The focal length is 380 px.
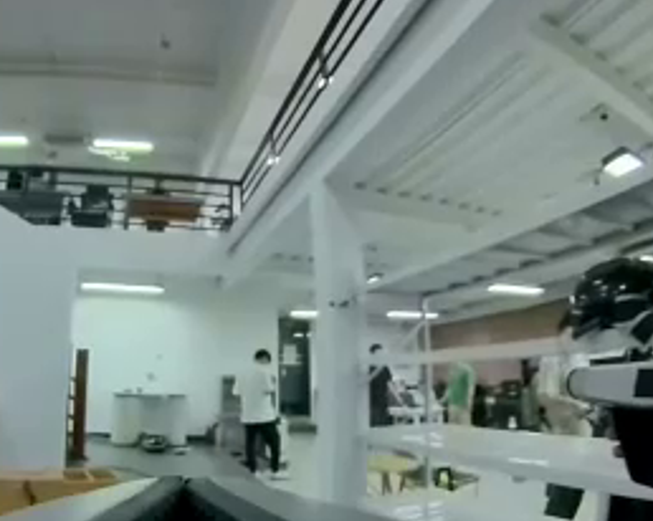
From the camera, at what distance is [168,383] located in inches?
200.23

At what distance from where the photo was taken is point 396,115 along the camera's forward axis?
2184 mm

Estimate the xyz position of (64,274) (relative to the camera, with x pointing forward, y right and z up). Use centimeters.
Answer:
(262.5, -210.9, -9.0)

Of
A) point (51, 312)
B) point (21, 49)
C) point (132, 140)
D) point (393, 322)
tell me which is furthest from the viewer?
point (393, 322)

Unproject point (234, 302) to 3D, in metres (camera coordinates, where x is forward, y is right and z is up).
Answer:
(6.050, -1.450, -0.672)

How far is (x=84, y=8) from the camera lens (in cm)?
437.2

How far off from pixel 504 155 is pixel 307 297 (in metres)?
4.137

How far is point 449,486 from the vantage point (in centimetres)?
287.3

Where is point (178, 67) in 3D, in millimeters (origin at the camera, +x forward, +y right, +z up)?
(6051, -2363, 3487)

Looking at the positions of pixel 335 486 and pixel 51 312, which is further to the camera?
pixel 51 312

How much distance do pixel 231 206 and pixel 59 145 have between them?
468.5 centimetres

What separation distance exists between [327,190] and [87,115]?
21.319ft

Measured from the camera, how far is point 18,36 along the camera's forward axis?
4.314m

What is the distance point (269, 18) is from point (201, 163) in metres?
4.563

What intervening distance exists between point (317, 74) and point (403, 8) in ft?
5.847

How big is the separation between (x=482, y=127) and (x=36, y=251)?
3.619m

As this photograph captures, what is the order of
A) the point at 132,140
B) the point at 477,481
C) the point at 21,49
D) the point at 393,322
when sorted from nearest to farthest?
the point at 477,481
the point at 21,49
the point at 132,140
the point at 393,322

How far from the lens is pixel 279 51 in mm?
5079

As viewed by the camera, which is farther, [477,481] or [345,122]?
[477,481]

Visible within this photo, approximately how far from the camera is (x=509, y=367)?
724.4 cm

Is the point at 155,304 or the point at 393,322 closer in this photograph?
the point at 155,304

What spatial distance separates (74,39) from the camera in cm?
481.3

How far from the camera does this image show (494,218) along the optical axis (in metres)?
4.400
